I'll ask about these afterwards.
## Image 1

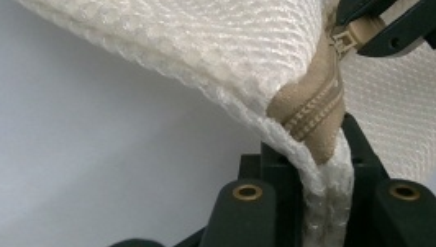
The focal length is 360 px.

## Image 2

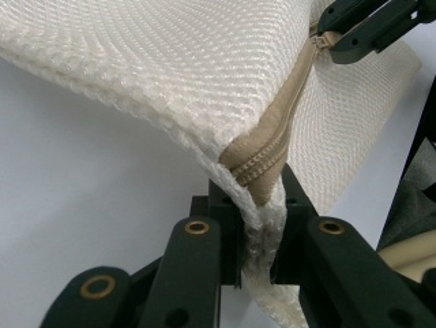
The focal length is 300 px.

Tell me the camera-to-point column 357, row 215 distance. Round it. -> roughly 0.16 m
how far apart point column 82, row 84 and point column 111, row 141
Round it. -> roughly 0.04 m
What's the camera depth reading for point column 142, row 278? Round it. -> roughly 0.06 m
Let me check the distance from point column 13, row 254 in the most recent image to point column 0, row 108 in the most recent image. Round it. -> roughly 0.05 m
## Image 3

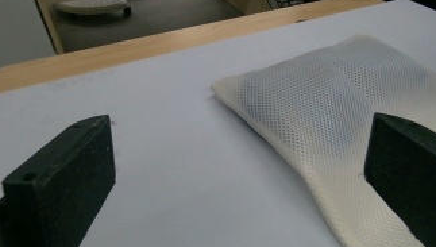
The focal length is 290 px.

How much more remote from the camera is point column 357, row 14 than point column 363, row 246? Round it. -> roughly 0.34 m
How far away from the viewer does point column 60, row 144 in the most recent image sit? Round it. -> roughly 0.07 m
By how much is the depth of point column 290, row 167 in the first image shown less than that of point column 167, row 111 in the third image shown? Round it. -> 0.28 m
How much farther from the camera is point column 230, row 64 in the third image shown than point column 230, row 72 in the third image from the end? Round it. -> 0.35 m
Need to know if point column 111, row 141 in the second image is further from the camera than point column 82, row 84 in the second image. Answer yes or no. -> yes
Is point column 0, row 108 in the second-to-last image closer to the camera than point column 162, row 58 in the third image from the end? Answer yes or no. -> no
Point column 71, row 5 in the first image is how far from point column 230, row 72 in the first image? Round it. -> roughly 0.04 m
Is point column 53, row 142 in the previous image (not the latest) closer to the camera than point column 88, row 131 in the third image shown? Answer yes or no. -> no
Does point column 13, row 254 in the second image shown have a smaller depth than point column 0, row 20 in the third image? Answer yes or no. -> yes
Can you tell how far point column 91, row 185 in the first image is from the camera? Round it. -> roughly 0.11 m
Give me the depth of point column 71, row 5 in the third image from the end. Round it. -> roughly 0.09 m
